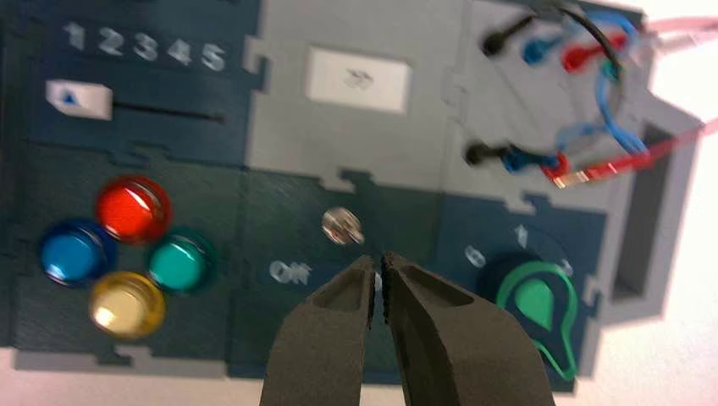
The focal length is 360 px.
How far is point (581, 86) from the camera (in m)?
0.191
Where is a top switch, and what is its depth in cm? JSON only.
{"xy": [343, 225], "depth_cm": 18.3}
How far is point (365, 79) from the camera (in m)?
0.178
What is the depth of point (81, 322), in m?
0.173
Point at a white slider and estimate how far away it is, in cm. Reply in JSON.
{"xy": [78, 98], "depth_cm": 14.9}
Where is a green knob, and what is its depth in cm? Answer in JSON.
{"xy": [535, 301], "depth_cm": 17.7}
